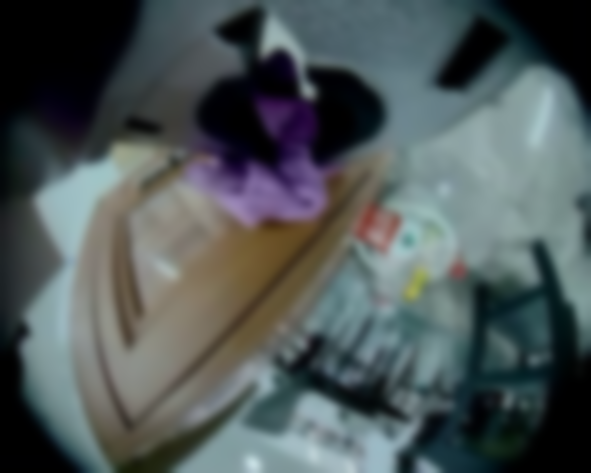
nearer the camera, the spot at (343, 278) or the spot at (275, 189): The spot at (275, 189).
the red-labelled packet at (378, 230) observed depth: 10 inches.
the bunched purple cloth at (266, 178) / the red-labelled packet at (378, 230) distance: 10 inches.
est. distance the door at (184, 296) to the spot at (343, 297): 28 inches.
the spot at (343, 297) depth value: 25 inches.
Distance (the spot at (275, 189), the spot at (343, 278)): 20 inches.
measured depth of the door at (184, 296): 2 inches.
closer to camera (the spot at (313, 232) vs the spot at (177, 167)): The spot at (313, 232).
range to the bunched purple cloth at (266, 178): 3 inches.
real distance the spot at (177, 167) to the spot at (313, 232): 9 inches.
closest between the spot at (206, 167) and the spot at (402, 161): The spot at (206, 167).
